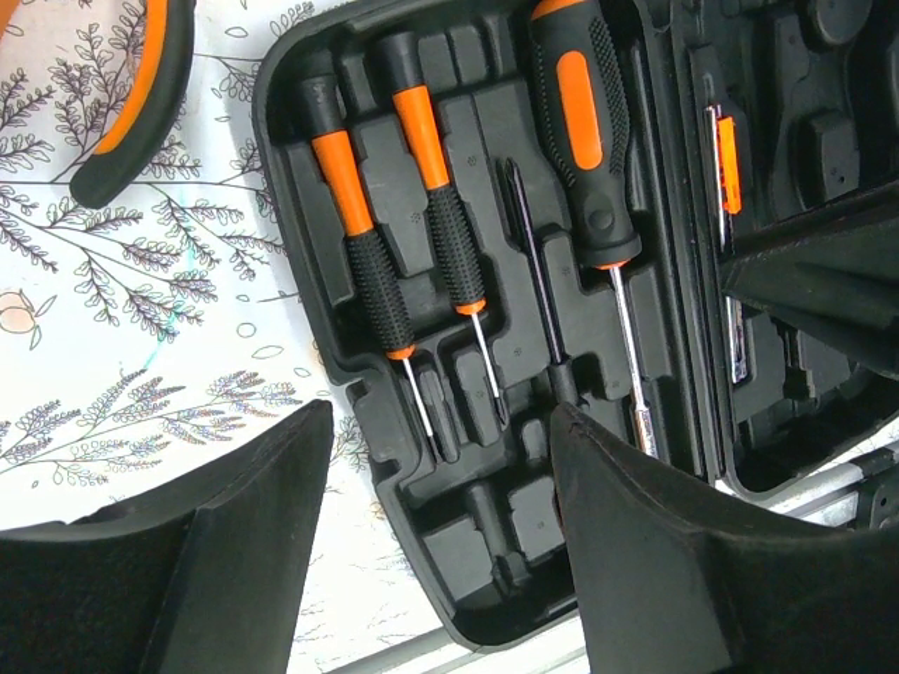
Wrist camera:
What's the lateral misalignment of the orange-and-black screwdriver @ 316,87 relative to the jaws?
37 millimeters to the left
What's the lateral misalignment of the black ribbed plastic case @ 472,518 relative to the jaws?
12 millimeters to the right
Would the hand remain short of the orange-and-black screwdriver @ 316,87 following a 200 millimeters forward move along its axis? (yes/no)
No
What's the along-axis gap between the gripper tips and the black ribbed plastic case @ 472,518?
Approximately 8 millimeters
